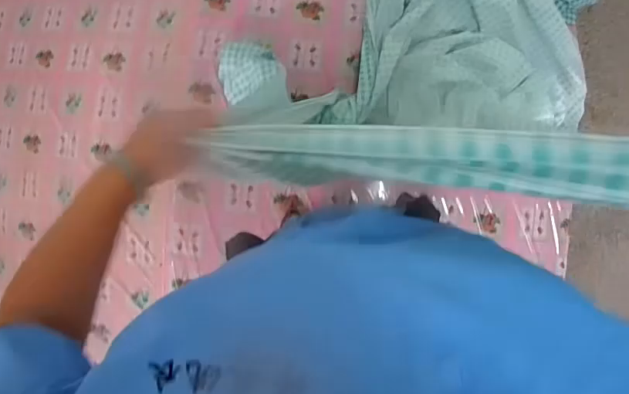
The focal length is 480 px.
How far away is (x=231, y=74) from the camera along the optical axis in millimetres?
1302

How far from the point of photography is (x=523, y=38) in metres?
1.24

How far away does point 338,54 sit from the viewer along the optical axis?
1338 mm

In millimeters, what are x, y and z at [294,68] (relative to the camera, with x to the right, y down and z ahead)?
(-63, -369, 1340)

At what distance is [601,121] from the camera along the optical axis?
152.3 centimetres

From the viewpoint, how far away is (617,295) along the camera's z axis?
1.59 meters

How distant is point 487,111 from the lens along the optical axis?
124.8 cm

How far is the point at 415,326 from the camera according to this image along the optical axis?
217 mm

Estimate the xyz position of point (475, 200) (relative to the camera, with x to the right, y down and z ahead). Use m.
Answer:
(0.476, 0.014, 1.352)

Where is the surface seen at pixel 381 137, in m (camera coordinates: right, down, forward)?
(0.045, -0.040, 0.313)

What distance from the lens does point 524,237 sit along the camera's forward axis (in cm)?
133.0

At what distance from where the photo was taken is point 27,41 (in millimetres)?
1382
